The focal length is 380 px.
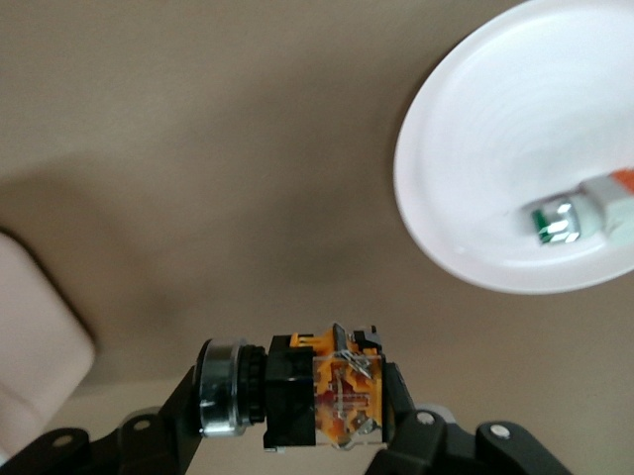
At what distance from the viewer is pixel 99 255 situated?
36.4 centimetres

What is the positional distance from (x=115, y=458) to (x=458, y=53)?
0.238 meters

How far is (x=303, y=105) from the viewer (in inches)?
10.13

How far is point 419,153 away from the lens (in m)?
0.251

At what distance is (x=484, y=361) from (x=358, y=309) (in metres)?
0.121

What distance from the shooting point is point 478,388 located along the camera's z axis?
352 mm

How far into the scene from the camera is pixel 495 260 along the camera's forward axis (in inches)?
10.95

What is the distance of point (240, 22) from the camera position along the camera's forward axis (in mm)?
239

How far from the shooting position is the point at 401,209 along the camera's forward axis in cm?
26.2

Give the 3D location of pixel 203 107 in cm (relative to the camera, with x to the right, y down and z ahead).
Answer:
(-8.2, -9.4, 27.1)

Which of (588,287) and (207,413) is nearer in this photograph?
(207,413)

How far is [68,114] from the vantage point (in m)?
0.295

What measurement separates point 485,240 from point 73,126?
1.072ft

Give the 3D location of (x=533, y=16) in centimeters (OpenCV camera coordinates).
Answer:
(11.4, -11.8, 20.2)

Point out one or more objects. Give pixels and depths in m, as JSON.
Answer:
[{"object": "orange switch", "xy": [326, 390], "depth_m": 0.132}]

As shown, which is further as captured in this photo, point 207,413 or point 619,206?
point 619,206

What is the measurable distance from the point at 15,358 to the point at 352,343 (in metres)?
0.347

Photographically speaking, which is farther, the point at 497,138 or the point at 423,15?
the point at 497,138
